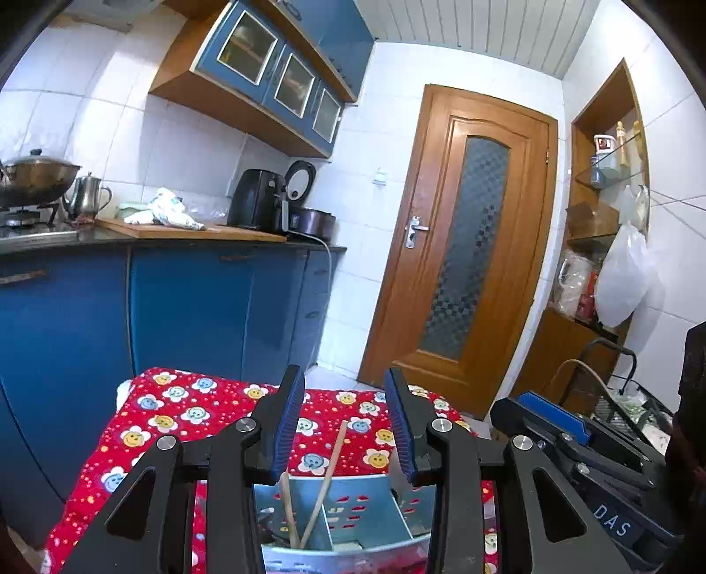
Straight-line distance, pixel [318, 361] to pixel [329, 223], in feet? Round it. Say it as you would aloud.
three feet
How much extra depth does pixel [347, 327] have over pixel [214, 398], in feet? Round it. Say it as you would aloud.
four feet
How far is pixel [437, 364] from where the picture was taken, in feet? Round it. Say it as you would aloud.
five feet
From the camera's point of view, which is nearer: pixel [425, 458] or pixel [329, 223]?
pixel [425, 458]
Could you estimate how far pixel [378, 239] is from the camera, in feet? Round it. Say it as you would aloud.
five feet
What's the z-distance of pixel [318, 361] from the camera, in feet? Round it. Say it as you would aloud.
six feet
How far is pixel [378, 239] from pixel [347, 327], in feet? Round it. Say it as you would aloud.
two feet
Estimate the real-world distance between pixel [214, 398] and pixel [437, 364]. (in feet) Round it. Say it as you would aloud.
four feet
